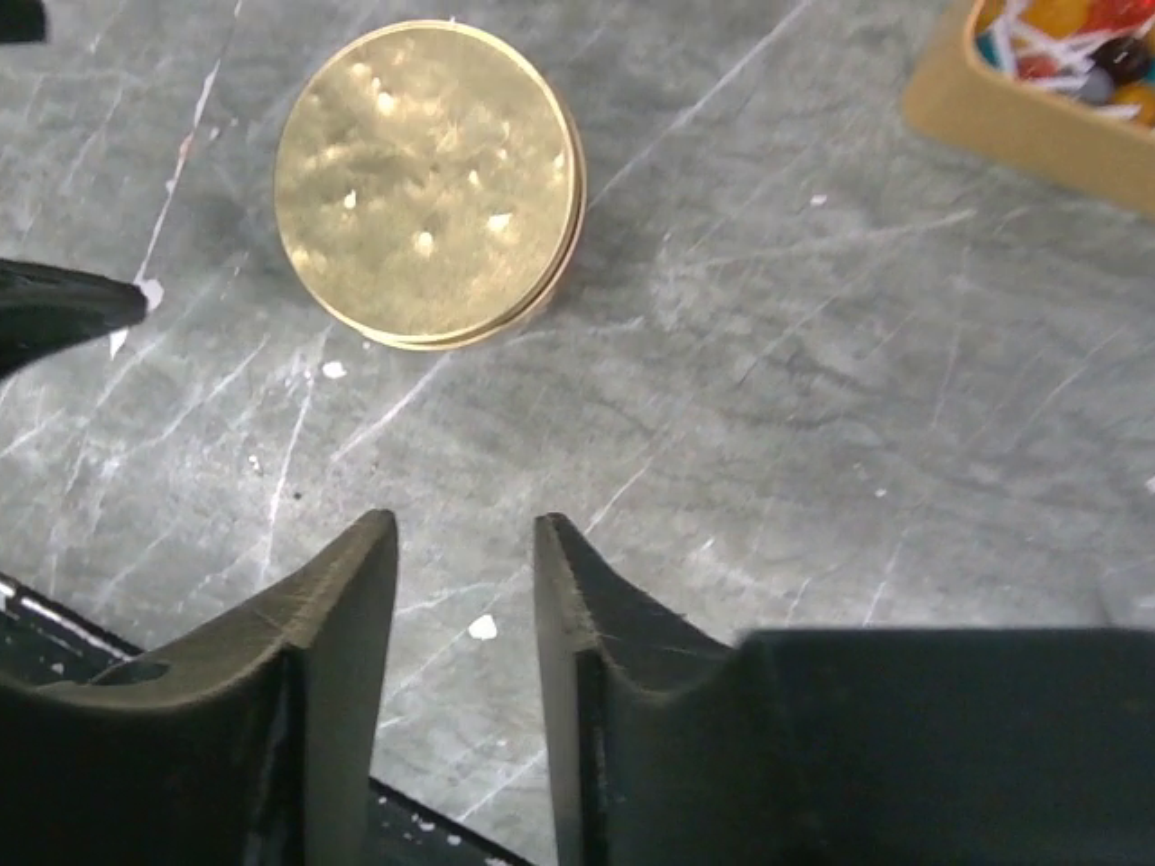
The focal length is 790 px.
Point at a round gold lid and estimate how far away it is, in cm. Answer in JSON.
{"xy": [430, 184], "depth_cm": 20.3}
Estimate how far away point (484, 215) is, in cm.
20.1
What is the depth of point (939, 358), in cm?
24.6
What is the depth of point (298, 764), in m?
0.081
